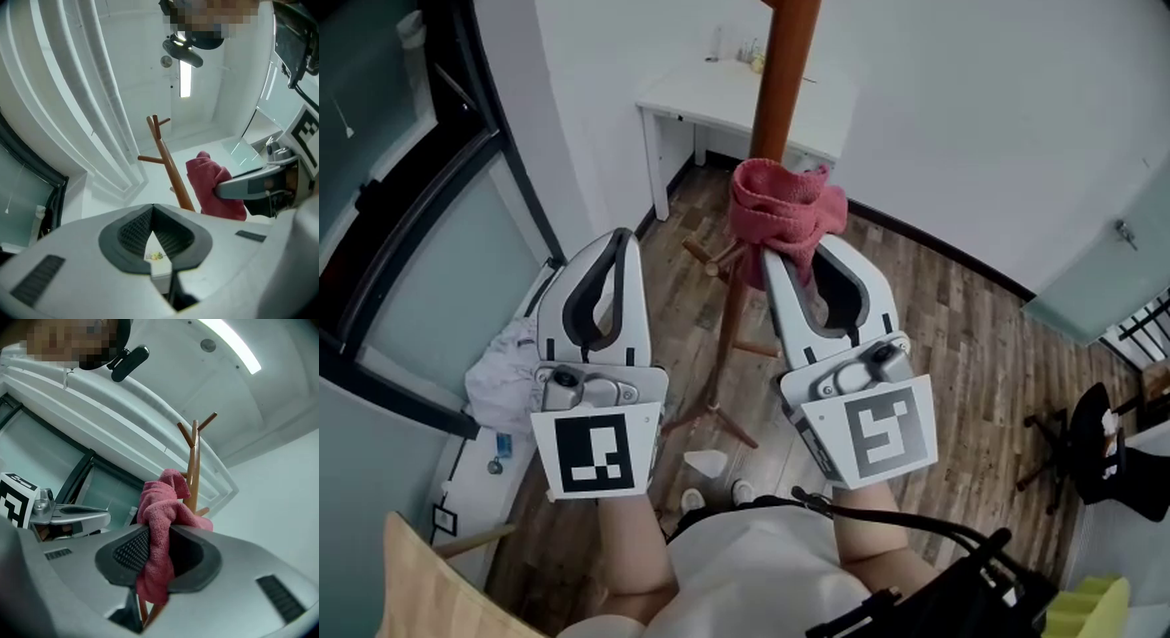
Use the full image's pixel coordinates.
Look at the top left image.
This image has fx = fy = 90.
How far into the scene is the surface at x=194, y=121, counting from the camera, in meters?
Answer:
~2.557 m
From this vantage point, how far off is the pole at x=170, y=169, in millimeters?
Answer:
~270 mm
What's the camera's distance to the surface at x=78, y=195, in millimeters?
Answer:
~610 mm
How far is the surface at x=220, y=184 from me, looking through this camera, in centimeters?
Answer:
~12.8 cm
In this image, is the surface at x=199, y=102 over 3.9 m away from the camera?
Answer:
no
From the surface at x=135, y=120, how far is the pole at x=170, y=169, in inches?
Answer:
~79.5 in
